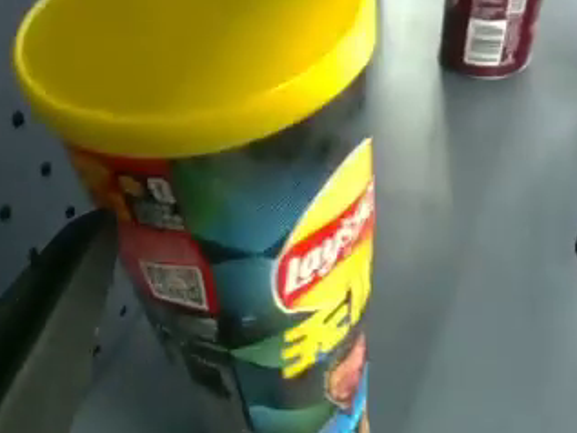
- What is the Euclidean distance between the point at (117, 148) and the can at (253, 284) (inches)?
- It comes to 1.7 inches.
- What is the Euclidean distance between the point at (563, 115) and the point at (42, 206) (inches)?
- It comes to 13.0 inches.
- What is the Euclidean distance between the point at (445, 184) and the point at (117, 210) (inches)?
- It comes to 10.9 inches.
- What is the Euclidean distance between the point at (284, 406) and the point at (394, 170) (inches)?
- It comes to 9.2 inches.
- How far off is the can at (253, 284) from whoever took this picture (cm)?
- I'd say 12.9 centimeters.
